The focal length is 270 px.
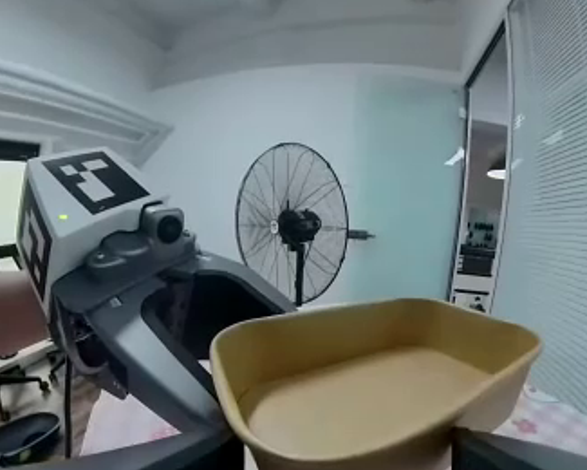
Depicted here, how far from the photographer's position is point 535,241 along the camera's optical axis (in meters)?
0.818

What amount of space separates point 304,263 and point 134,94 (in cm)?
272.5

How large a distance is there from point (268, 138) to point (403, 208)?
1298 millimetres

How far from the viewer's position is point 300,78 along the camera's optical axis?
2.350 m

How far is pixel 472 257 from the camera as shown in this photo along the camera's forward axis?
6.810 feet

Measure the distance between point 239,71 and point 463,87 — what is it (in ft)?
6.498

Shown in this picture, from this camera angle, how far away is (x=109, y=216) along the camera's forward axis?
0.149 meters

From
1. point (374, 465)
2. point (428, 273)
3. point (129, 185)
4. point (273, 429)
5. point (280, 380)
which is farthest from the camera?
point (428, 273)

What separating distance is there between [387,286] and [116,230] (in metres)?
2.188

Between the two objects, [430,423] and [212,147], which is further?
[212,147]

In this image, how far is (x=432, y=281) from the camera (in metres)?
2.010

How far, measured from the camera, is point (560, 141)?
0.698m

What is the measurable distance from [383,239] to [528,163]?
50.38 inches

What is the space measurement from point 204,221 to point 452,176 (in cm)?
220.9

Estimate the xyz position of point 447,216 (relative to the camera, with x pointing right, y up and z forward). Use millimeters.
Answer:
(1196, 190, 1968)

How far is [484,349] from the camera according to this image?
0.346 feet

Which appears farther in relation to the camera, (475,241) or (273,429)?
(475,241)

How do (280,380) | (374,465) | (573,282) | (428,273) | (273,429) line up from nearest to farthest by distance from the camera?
1. (374,465)
2. (273,429)
3. (280,380)
4. (573,282)
5. (428,273)

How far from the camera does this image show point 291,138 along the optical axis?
7.733ft

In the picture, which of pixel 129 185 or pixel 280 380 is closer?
pixel 280 380

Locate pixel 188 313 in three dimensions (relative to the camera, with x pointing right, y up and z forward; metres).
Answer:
(-0.078, -0.054, 0.192)

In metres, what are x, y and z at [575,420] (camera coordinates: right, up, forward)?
(0.394, -0.245, 0.200)

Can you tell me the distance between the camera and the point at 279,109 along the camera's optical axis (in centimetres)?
240.1
